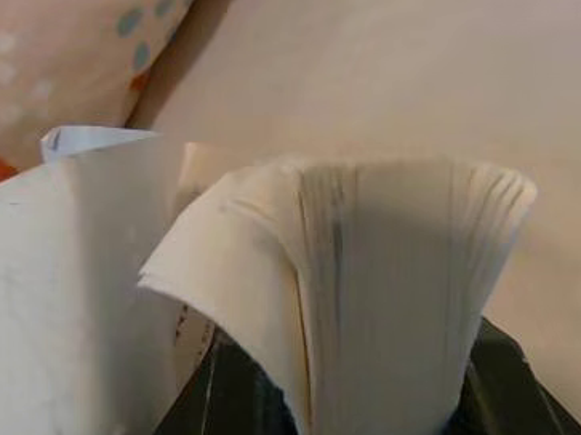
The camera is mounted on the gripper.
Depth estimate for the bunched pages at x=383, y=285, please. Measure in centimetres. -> 6.6
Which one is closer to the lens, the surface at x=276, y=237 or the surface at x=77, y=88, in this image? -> surface at x=276, y=237
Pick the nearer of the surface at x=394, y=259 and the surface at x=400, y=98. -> surface at x=394, y=259
